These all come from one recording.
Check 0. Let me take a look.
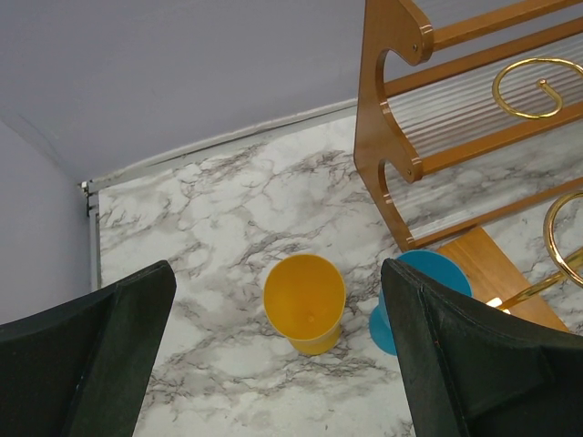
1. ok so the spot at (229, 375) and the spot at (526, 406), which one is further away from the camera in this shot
the spot at (229, 375)
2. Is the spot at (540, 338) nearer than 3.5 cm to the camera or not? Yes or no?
no
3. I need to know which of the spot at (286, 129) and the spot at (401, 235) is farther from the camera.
the spot at (286, 129)
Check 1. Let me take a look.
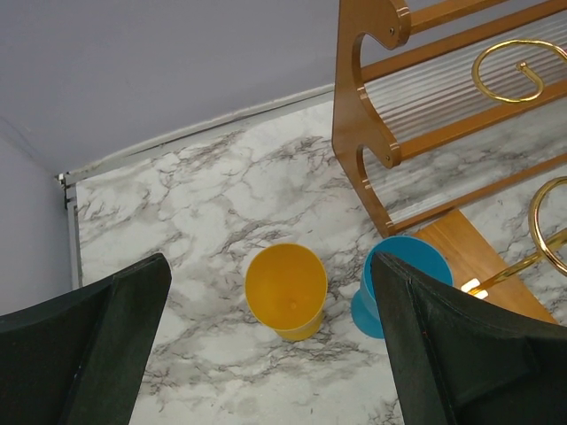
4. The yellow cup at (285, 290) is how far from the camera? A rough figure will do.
39 cm
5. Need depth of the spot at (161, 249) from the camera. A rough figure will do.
54 cm
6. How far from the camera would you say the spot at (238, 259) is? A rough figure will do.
52 cm
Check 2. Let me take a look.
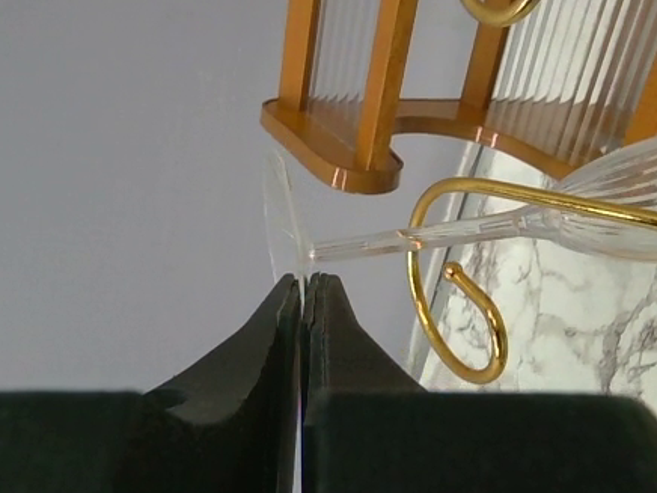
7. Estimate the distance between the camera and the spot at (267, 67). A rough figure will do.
48 cm
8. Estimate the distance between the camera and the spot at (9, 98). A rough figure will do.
41 cm
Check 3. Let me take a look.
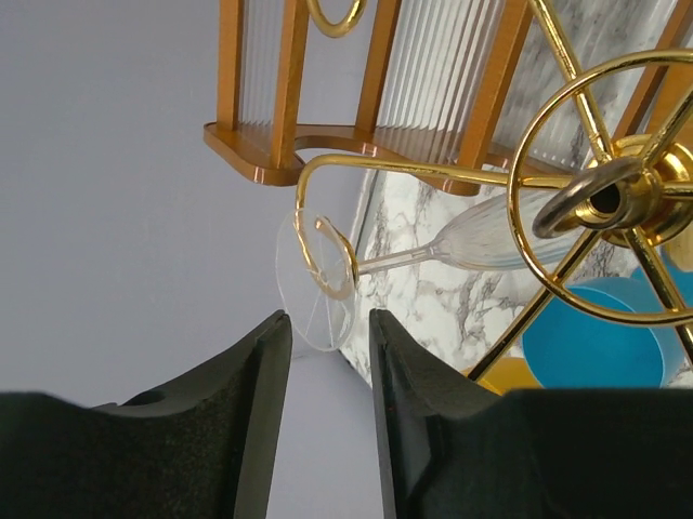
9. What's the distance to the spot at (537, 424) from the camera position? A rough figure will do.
3 cm
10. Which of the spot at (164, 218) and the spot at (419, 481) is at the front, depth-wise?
the spot at (419, 481)
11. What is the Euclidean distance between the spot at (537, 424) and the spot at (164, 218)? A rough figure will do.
53 cm
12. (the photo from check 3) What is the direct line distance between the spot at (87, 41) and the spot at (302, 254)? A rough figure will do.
34 cm
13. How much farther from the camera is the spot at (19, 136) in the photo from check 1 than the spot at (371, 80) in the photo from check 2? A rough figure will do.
29 cm
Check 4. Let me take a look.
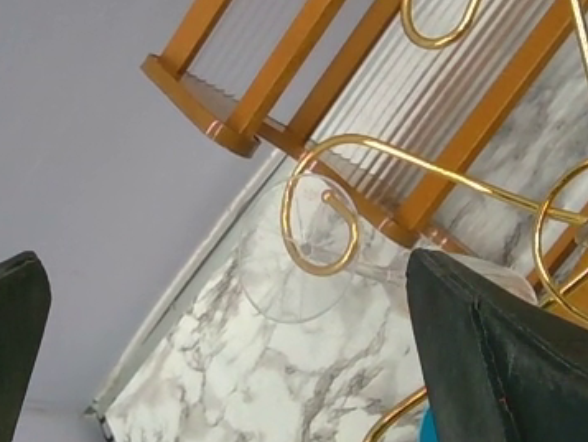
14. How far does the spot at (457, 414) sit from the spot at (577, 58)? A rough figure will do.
50 cm
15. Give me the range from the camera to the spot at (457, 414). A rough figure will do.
12 cm
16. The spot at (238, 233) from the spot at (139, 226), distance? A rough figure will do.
11 cm
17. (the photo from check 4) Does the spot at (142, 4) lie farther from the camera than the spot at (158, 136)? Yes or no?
no
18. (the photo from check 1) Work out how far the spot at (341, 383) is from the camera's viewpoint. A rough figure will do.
44 cm
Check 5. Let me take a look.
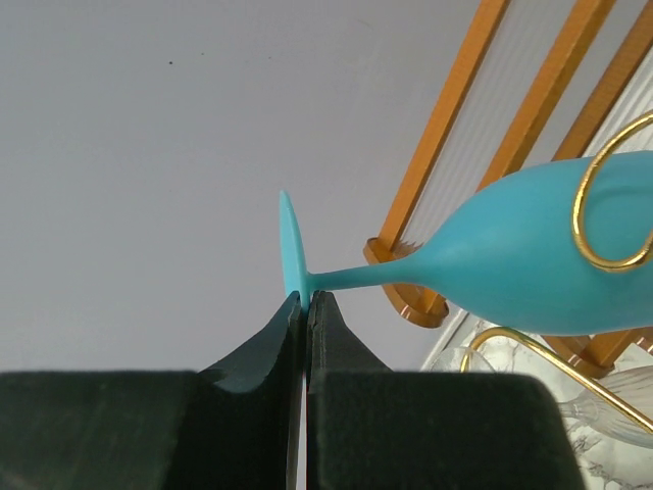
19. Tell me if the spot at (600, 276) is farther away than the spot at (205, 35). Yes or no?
no
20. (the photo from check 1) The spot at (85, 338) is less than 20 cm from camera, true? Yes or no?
yes
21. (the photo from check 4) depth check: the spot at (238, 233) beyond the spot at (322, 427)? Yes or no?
yes
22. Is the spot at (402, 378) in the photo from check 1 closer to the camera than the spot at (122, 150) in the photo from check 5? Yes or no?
yes
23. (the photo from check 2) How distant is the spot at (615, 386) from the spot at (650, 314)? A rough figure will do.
8 cm
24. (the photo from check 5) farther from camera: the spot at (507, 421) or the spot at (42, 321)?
the spot at (42, 321)
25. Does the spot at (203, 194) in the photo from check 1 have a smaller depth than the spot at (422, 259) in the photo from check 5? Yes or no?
no
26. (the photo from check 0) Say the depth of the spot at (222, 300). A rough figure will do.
52 cm
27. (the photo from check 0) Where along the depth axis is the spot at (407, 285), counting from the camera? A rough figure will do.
12 cm
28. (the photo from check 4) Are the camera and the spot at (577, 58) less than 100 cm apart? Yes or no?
yes
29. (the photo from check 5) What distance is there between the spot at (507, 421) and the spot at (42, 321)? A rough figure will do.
60 cm
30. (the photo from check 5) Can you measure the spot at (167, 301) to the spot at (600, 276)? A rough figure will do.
50 cm
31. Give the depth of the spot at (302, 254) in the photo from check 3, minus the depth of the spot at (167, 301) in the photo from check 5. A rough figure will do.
-35 cm
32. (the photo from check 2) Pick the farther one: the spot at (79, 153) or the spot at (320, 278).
the spot at (79, 153)
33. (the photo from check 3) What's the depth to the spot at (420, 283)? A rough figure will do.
60 cm
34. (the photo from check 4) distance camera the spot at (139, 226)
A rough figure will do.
70 cm
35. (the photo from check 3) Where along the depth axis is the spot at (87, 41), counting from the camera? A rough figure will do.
37 cm
